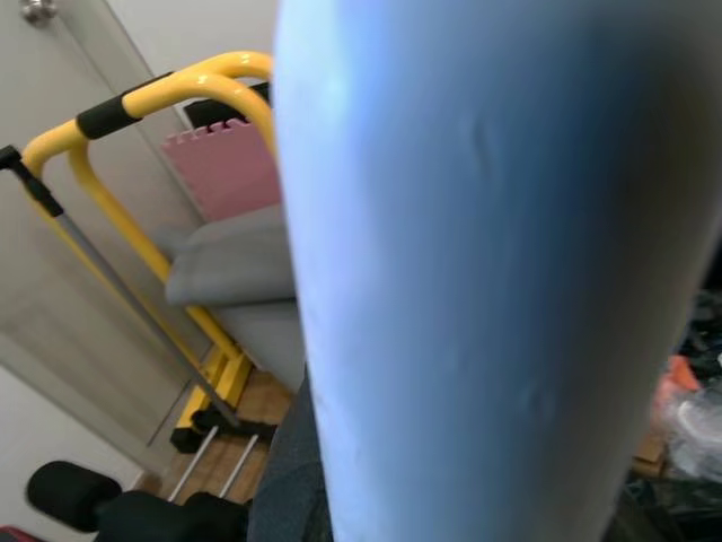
Depth comparison of the spot at pixel [459, 288] and the spot at pixel [269, 352]: the farther is the spot at pixel [269, 352].
The distance of the spot at pixel [207, 425] from the spot at pixel [327, 342] is about 106.0 centimetres.
From the lens, the spot at pixel [161, 81] is about 68.9 centimetres away.
Looking through the camera, the spot at pixel [327, 342] is about 5.7 centimetres away.
Of the spot at pixel [317, 82] and the spot at pixel [207, 425], nearest the camera position is the spot at pixel [317, 82].
The spot at pixel [333, 36] is at a depth of 7.0 centimetres.
